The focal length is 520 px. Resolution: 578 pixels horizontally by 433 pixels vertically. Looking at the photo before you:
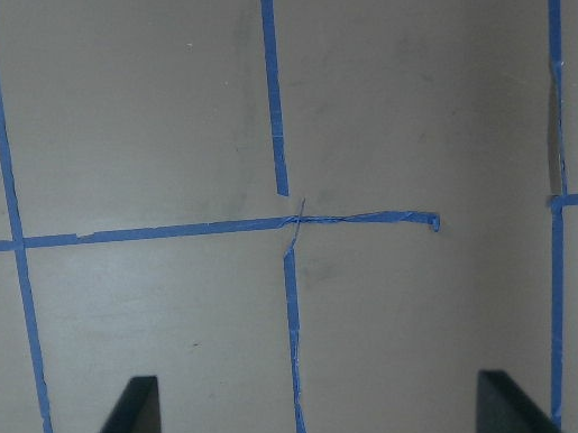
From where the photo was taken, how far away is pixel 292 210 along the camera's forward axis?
46.2 cm

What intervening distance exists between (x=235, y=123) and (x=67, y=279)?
0.692 ft

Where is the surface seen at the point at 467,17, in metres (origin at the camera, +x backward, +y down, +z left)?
(-0.429, -0.165, -0.147)

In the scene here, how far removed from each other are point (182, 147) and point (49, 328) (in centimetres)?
21.3

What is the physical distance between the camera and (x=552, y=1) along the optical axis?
0.426m

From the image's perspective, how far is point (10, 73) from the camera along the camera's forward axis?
441 mm

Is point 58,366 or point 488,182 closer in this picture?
point 488,182

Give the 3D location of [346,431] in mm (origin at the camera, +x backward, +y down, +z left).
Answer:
(-502, 203, -54)

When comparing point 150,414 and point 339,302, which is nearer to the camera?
point 150,414

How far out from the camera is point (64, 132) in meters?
0.450

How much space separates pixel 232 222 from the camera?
464mm

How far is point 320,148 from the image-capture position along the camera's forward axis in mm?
451

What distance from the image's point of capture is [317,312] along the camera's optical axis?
1.574 ft

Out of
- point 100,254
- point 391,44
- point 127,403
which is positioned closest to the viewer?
point 127,403

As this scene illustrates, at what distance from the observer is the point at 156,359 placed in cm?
49.0

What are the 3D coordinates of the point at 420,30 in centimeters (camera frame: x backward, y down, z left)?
(-43.1, -15.5, -10.9)

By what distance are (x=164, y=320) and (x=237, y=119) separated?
0.196 metres

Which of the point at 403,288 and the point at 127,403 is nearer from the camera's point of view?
the point at 127,403

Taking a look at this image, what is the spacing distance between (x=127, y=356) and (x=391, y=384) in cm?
24.8

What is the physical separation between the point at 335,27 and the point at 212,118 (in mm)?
128

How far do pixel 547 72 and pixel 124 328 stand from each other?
1.426ft

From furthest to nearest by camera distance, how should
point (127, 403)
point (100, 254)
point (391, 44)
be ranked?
point (100, 254), point (391, 44), point (127, 403)

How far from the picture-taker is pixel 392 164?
453mm
